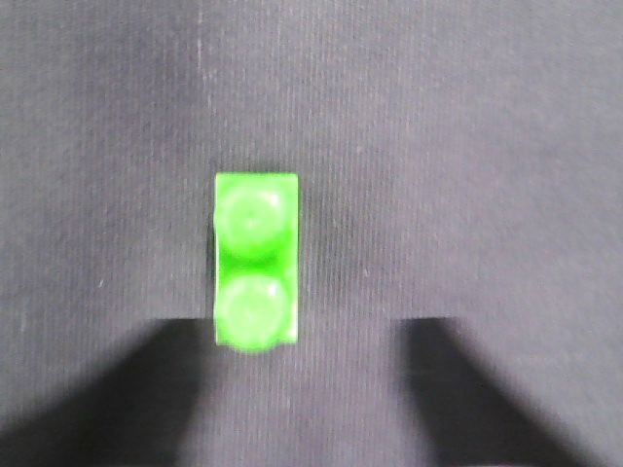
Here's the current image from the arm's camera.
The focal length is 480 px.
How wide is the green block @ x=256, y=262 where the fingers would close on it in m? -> 0.030
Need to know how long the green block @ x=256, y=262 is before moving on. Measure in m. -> 0.064
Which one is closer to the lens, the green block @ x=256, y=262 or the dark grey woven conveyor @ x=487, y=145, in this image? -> green block
